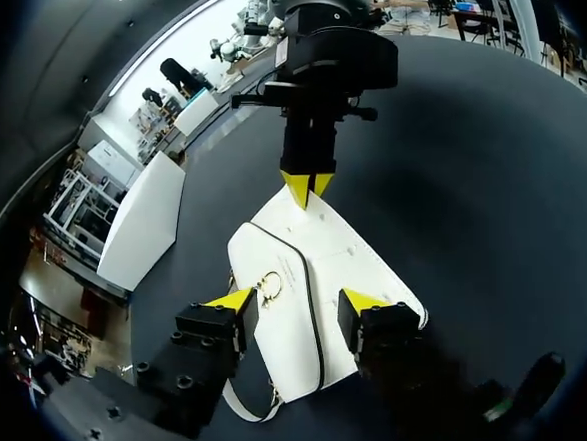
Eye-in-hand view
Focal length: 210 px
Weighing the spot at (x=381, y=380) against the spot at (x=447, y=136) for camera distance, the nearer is the spot at (x=381, y=380).
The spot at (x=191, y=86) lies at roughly 379.4 cm from the camera.
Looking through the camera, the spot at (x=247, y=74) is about 156.3 cm away.
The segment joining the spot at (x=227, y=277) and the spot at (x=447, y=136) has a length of 38.3 cm.
